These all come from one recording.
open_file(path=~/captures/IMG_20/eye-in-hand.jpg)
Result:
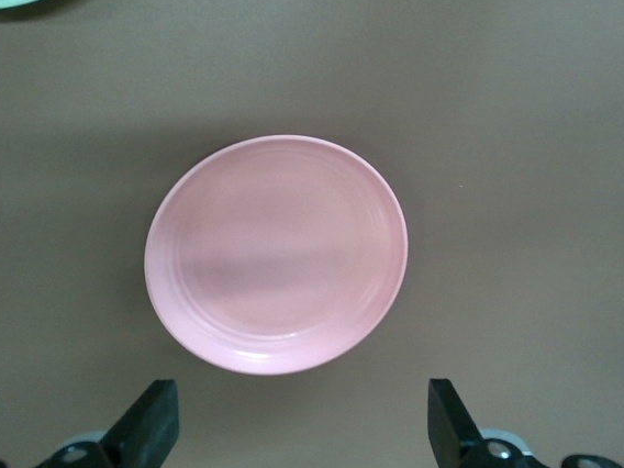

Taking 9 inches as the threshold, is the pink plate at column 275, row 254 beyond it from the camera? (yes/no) yes
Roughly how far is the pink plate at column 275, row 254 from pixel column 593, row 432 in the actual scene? 19.6 inches
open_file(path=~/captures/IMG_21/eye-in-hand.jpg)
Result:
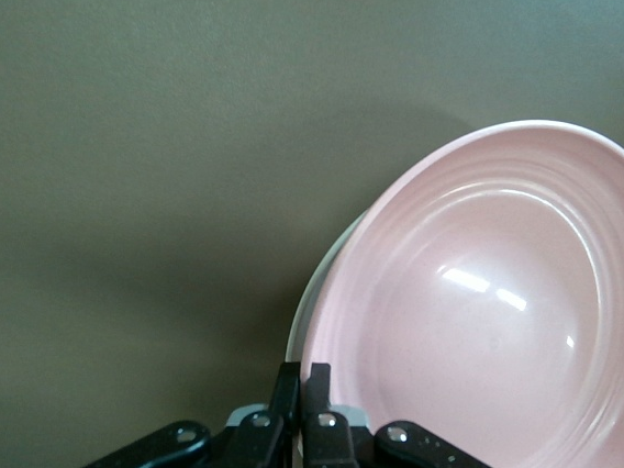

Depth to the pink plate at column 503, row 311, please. 7.1 inches
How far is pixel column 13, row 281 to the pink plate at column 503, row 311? 8.3 inches
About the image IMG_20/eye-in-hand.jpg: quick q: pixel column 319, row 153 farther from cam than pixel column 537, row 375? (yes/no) no
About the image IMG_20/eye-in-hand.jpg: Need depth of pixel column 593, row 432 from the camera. 21.0 inches
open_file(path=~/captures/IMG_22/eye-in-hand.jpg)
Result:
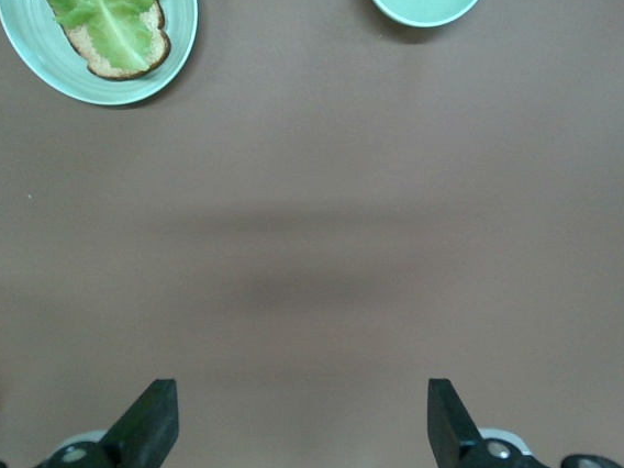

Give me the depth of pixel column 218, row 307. 21.5 inches
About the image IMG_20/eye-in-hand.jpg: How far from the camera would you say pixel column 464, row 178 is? 14.0 inches
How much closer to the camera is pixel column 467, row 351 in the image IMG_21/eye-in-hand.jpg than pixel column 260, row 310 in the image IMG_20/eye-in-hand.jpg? 7.1 inches
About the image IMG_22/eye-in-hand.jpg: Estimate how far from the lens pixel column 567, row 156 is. 19.8 inches
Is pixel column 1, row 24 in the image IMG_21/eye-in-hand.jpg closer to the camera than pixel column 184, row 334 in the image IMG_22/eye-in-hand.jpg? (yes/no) yes
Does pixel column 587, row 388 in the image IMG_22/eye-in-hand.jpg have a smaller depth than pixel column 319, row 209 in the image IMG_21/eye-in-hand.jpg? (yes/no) no
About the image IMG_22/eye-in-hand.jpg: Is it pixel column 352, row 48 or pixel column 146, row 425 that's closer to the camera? pixel column 146, row 425
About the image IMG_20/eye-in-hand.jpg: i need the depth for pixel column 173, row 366 14.3 inches
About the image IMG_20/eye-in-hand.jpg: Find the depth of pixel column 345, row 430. 17.1 inches
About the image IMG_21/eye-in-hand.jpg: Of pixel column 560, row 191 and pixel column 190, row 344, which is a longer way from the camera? pixel column 190, row 344
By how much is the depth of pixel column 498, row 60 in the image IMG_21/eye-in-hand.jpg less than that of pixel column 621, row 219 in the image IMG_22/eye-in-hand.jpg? 12.4 inches
